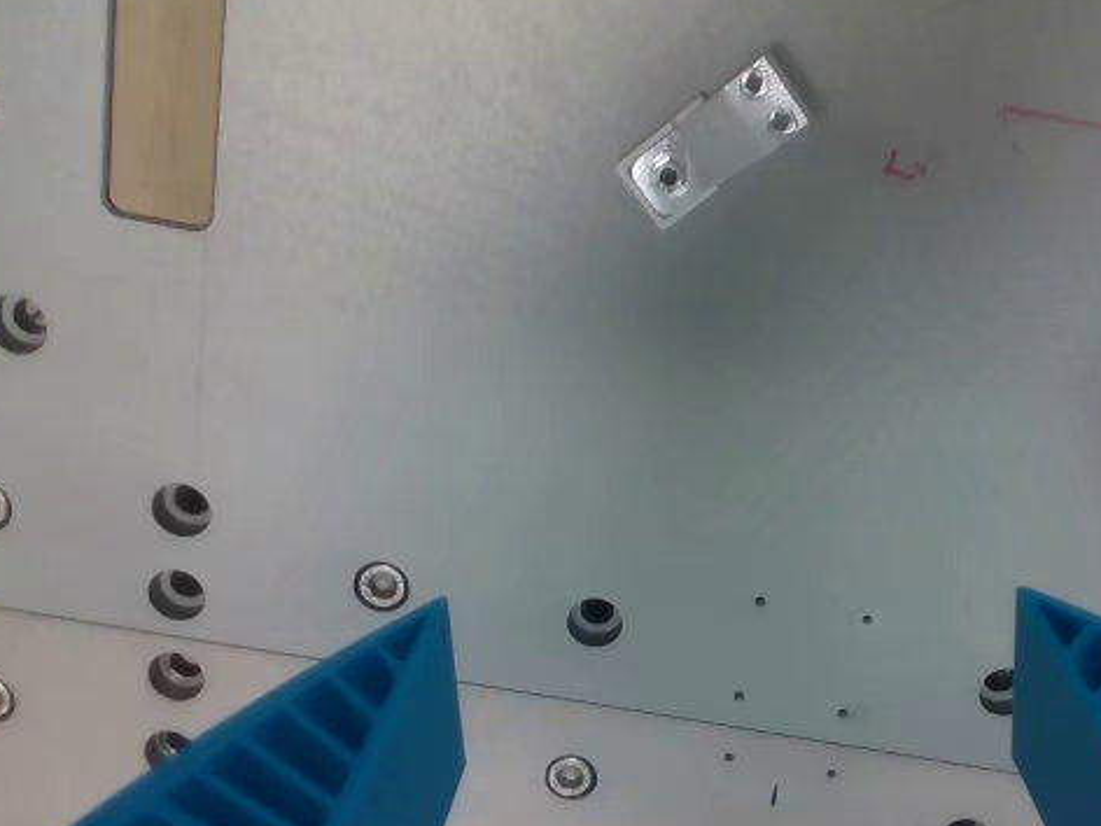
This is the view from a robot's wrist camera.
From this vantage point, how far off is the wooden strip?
401 millimeters.
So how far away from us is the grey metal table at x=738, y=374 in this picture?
436 millimeters.
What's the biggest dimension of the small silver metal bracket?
53 millimeters.
